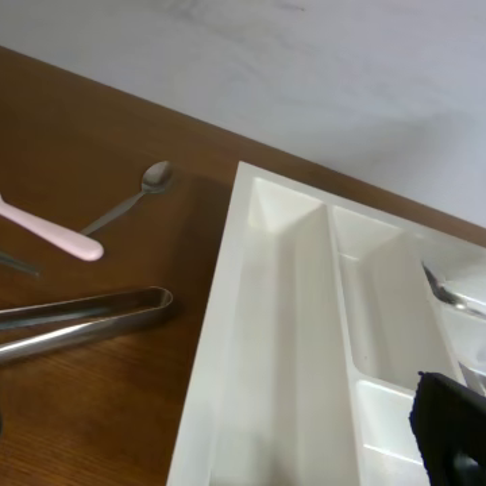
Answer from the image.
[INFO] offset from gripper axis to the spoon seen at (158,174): 2.1 inches to the left, 2.6 inches down.
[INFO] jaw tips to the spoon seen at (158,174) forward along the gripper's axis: 14.8 inches.
